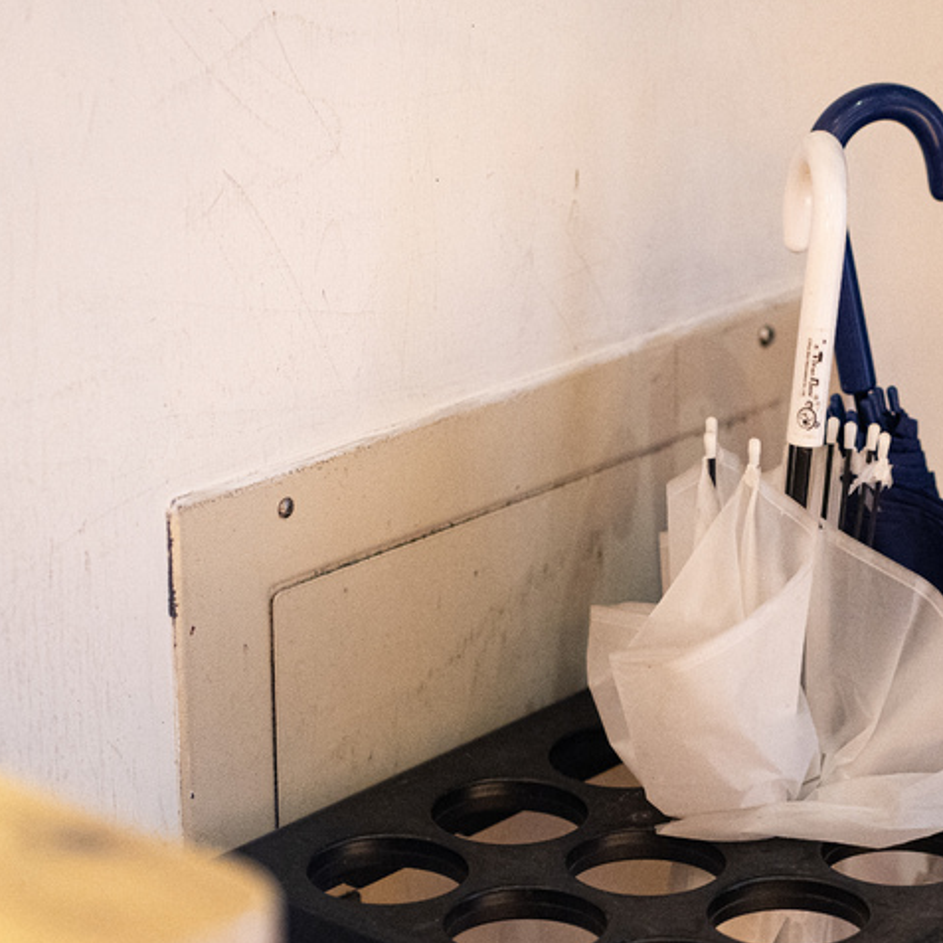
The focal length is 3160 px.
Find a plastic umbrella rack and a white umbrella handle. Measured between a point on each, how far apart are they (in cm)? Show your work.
Plastic umbrella rack: at (677, 898), depth: about 120.8 cm
White umbrella handle: at (817, 295), depth: about 128.0 cm
Gap in the image plane: about 24.4 cm
Depth gap = 128.0 - 120.8 = 7.2 cm
Straight-line distance = sqrt(gap in the image plane^2 + depth gap^2) = sqrt(24.4^2 + 7.2^2) = 25.4 cm
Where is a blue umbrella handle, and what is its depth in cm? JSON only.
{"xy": [940, 184], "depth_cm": 135.9}
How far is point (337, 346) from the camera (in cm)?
126.9
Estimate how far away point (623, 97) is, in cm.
136.4
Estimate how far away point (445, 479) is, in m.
1.327
